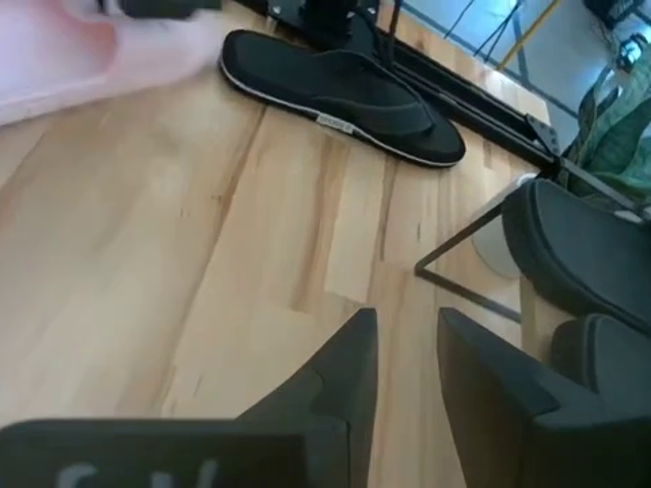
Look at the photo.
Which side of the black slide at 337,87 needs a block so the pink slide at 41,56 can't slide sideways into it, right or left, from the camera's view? Left.
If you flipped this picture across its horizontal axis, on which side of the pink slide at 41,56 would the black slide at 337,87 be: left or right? Right.
